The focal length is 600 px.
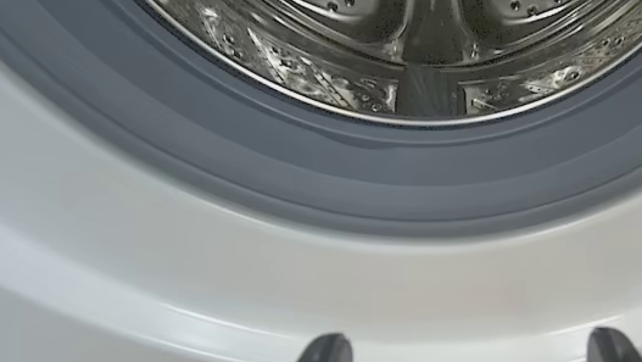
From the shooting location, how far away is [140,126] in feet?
0.816

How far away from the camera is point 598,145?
234mm

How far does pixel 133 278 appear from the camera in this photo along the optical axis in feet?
0.846

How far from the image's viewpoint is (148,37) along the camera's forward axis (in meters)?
0.280

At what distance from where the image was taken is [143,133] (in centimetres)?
25.0

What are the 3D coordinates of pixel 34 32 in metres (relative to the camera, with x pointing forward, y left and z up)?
(0.237, 0.092, 0.047)

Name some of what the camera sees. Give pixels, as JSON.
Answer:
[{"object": "grey rubber ring", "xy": [440, 187]}]

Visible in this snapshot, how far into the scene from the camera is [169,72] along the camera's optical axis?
0.890ft

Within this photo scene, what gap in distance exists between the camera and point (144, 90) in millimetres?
248

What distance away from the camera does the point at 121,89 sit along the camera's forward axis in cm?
24.5
